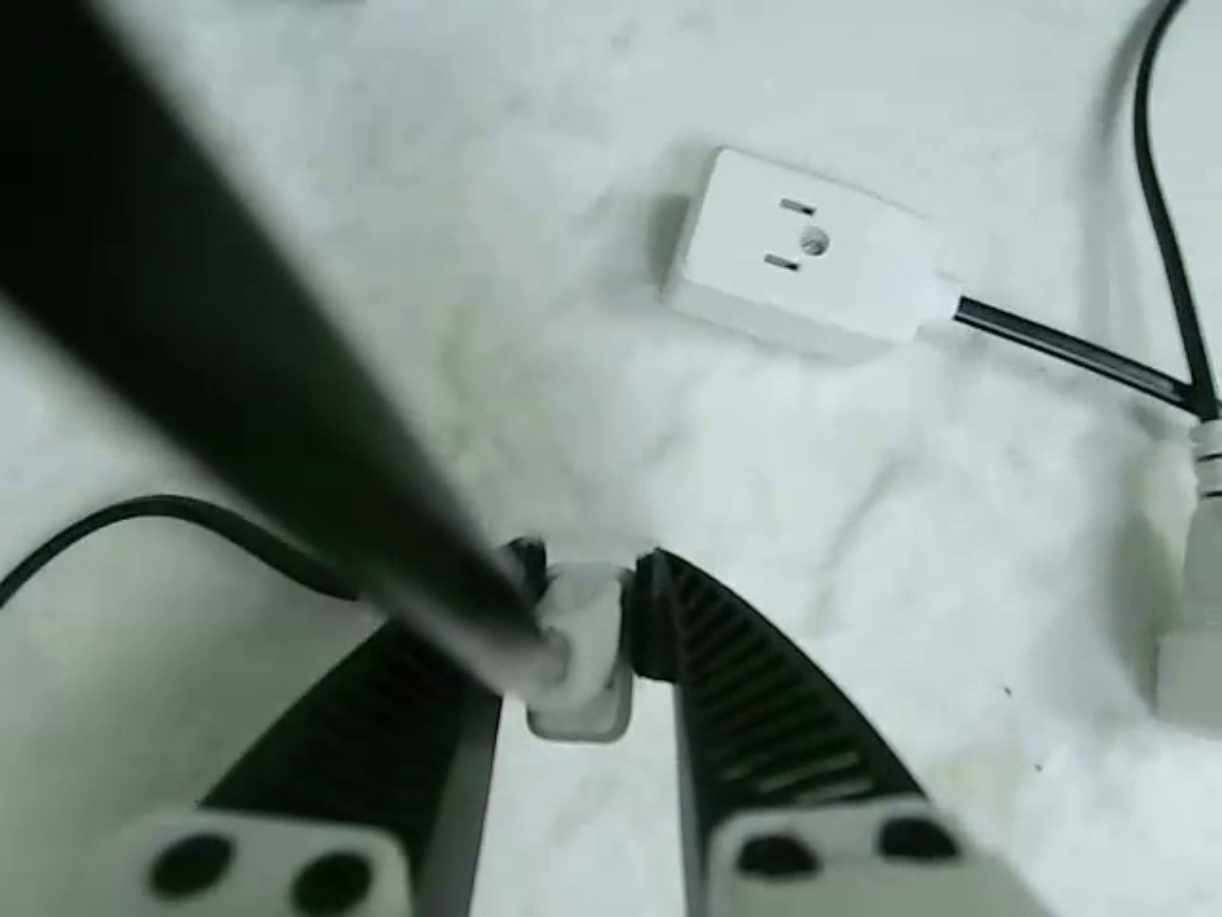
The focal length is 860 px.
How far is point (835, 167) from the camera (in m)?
0.203
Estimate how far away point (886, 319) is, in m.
0.174
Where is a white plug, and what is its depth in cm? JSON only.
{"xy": [1190, 648], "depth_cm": 16.5}
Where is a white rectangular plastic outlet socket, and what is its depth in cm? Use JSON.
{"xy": [795, 258], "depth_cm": 17.4}
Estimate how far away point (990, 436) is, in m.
0.189
